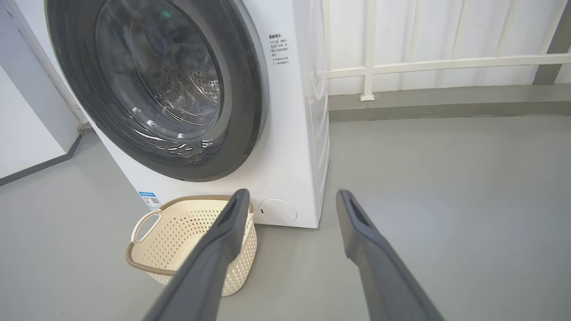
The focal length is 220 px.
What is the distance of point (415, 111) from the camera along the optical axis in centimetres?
100.6

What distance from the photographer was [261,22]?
1.102 ft

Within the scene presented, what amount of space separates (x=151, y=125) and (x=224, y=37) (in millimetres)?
320

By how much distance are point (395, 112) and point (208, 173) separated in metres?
0.901

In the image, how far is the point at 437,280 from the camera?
0.436 m

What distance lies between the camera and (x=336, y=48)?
3.271ft

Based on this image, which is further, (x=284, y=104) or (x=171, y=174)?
(x=171, y=174)

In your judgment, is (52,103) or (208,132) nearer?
(208,132)

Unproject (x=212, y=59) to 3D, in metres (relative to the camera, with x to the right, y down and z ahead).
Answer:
(-0.126, -0.173, 0.376)

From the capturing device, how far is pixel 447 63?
91.8cm

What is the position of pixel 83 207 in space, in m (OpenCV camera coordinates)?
(-0.812, 0.195, 0.851)

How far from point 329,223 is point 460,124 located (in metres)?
0.804

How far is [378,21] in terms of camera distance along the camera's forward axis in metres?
0.928

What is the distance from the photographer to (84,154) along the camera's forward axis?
1274 mm

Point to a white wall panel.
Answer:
(26, 133)

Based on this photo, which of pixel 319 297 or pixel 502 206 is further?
pixel 502 206

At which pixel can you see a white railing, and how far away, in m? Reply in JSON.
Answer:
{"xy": [445, 64], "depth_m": 0.924}

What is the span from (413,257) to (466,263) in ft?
0.337

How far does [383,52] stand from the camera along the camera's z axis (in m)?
0.988
